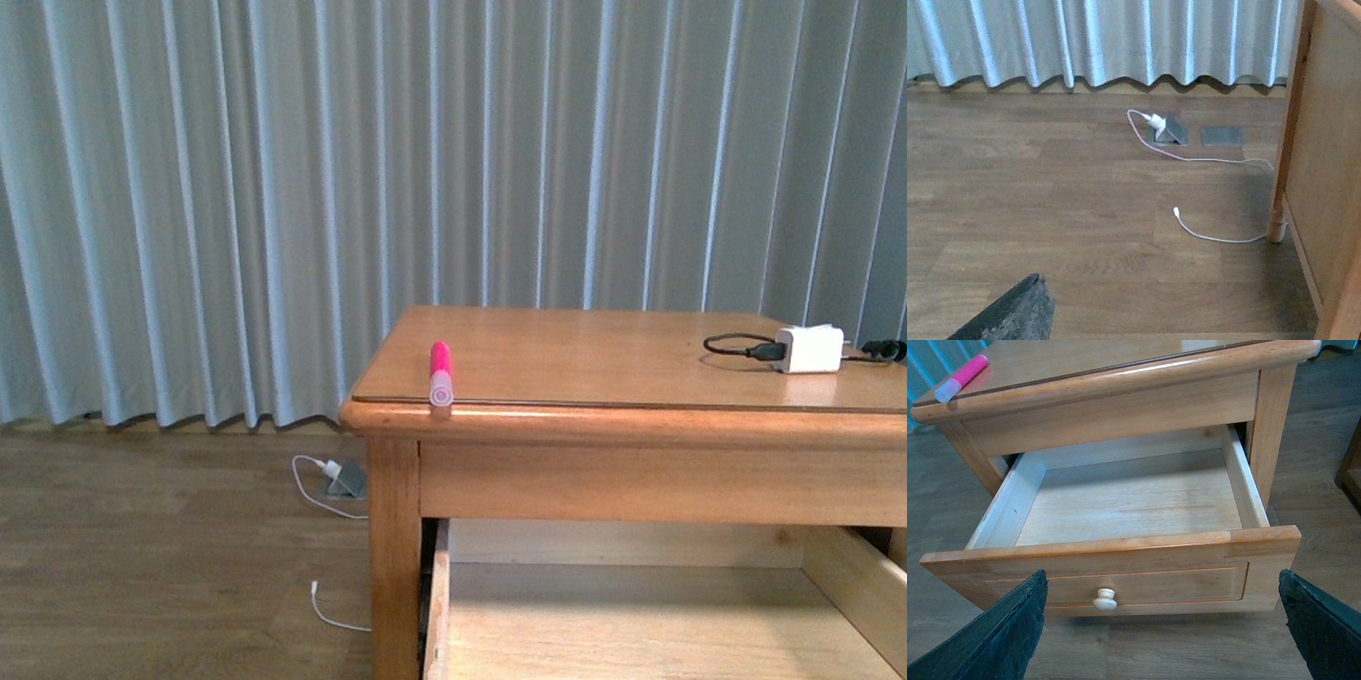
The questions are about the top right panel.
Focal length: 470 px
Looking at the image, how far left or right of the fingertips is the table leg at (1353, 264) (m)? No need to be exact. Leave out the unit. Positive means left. -0.16
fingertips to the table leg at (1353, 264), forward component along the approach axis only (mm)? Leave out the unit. 311
